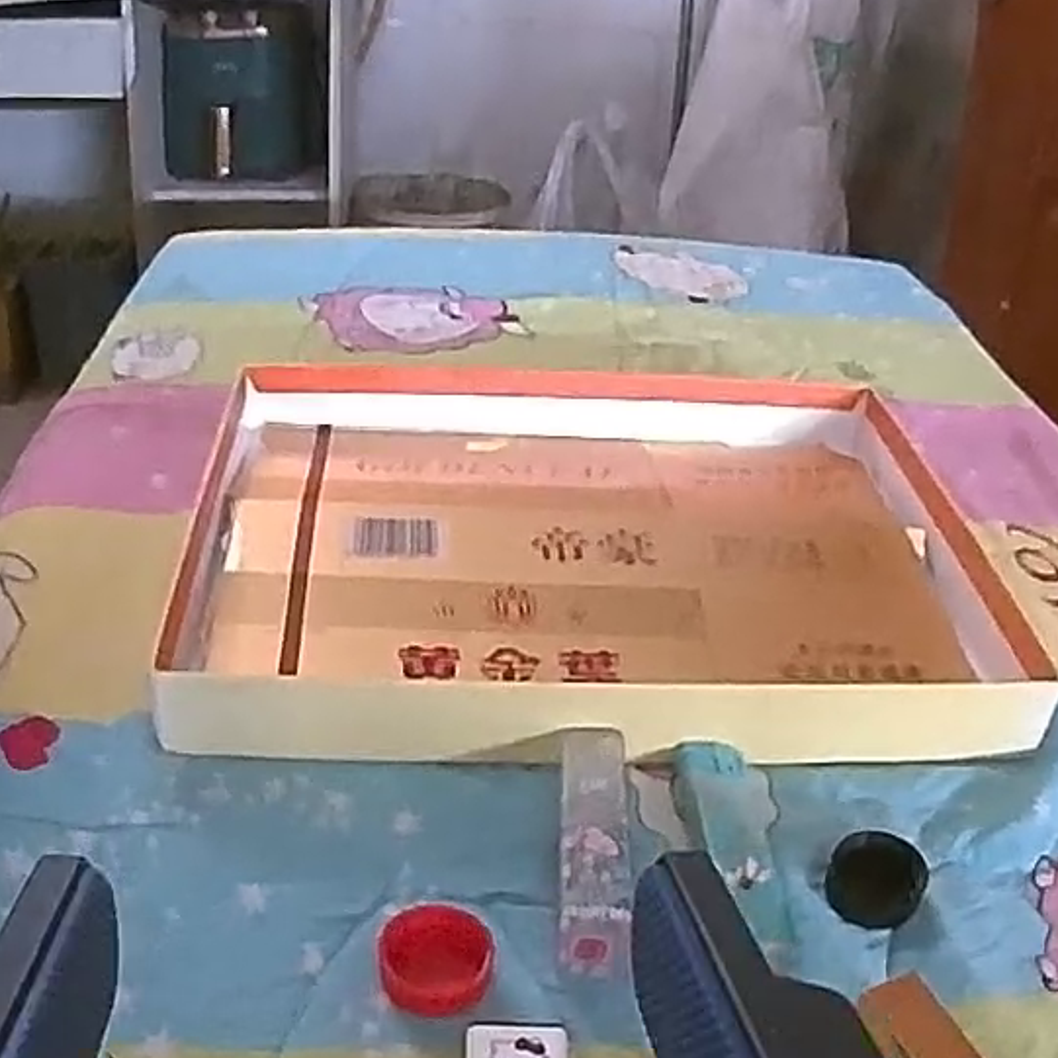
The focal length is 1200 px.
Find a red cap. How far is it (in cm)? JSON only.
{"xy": [437, 951], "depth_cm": 30.7}
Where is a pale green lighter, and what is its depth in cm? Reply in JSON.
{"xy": [722, 794], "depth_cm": 35.0}
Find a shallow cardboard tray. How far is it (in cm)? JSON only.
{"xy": [601, 703], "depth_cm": 36.2}
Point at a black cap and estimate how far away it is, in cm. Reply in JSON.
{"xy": [879, 881], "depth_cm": 31.8}
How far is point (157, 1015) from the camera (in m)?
0.29
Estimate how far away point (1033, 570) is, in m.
0.47
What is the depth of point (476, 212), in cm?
208.5
